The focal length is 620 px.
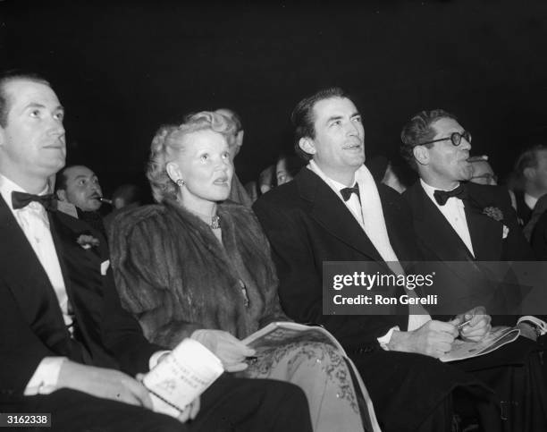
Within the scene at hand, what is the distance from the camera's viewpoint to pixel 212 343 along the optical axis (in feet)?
8.34

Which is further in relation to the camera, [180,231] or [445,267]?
[445,267]

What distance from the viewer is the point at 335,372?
100 inches

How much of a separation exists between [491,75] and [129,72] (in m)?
4.33

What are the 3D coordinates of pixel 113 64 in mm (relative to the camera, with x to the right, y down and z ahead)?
(-1770, -1676, 6840)

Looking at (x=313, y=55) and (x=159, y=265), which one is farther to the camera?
(x=313, y=55)

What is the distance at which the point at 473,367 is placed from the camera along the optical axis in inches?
132

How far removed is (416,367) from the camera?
2898mm

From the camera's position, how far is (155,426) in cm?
193

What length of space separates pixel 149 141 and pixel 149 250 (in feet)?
14.6

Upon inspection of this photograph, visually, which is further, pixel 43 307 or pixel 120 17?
pixel 120 17

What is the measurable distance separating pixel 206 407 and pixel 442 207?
235cm

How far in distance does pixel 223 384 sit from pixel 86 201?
3.80 meters

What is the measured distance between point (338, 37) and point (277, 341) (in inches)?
204

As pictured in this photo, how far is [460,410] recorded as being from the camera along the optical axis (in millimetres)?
3340

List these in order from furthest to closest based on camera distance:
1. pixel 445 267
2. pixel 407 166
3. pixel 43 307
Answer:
pixel 407 166
pixel 445 267
pixel 43 307

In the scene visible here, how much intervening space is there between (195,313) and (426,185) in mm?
2099

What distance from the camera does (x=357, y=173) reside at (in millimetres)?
3795

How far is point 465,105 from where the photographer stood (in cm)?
754

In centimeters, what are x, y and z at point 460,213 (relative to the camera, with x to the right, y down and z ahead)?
(127, -2, 418)

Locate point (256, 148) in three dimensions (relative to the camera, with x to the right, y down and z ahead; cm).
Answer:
(-20, -78, 721)

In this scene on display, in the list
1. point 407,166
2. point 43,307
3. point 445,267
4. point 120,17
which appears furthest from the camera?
point 120,17

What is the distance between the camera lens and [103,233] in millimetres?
2939
